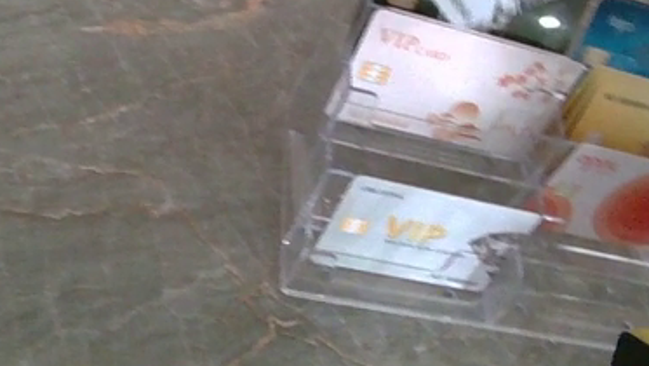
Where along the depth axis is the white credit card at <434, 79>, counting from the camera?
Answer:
28.6 cm
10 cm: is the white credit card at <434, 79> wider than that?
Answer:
no
